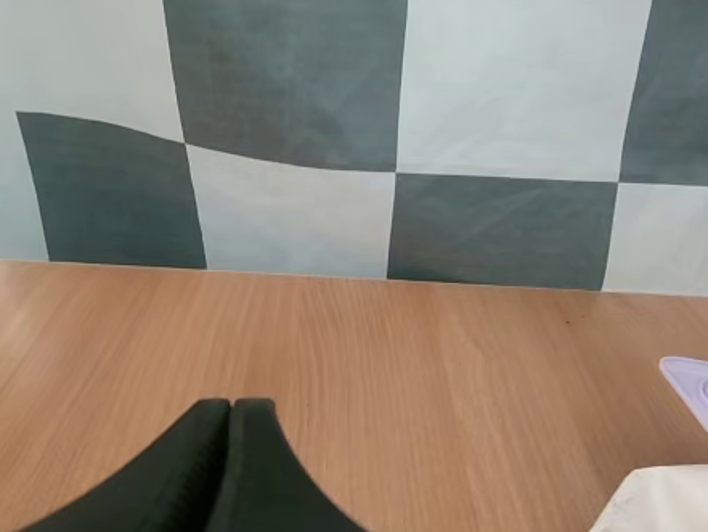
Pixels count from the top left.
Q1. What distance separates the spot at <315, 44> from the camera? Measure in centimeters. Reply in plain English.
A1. Relative to the camera, the spot at <315, 44> sits at a depth of 41.4 centimeters.

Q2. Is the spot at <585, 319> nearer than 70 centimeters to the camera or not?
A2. Yes.

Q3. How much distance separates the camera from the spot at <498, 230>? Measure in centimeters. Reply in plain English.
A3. From the lens, the spot at <498, 230> is about 45.6 centimeters away.

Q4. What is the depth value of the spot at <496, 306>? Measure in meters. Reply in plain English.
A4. Seen from the camera, the spot at <496, 306> lies at a depth of 0.438 meters.

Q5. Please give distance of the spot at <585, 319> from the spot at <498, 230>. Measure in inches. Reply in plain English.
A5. The spot at <585, 319> and the spot at <498, 230> are 3.3 inches apart.

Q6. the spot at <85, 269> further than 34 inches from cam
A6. No.

